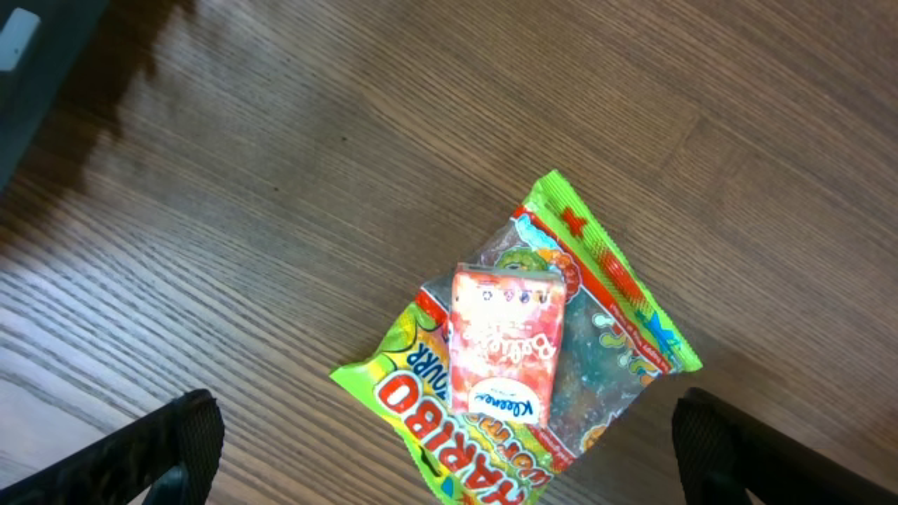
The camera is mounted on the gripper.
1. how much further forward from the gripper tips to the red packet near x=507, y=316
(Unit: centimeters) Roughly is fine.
~11 cm
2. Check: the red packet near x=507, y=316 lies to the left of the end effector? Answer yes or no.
no
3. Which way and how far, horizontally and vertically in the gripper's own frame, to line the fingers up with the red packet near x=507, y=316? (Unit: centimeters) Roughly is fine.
right: 3 cm, then down: 5 cm
